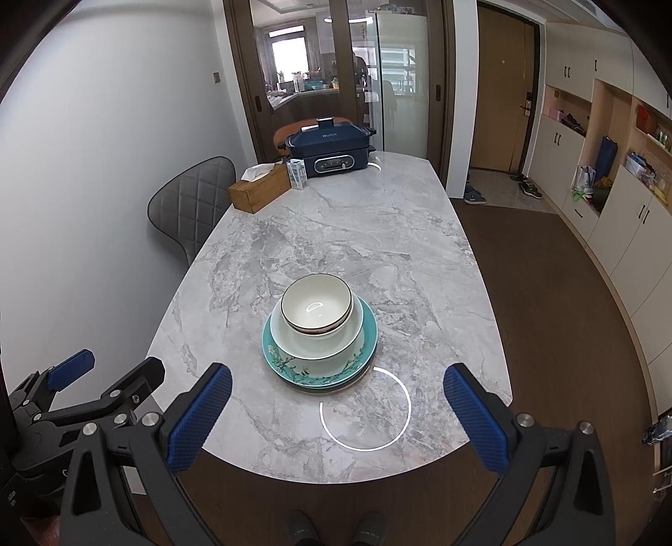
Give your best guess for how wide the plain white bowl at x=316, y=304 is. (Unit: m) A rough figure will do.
0.12 m

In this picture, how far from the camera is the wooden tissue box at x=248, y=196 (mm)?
780 mm

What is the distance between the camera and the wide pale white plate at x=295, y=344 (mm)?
409 mm

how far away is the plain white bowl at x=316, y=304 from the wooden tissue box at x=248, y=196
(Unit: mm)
550 mm

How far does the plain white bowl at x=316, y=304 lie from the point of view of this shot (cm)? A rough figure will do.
43 cm

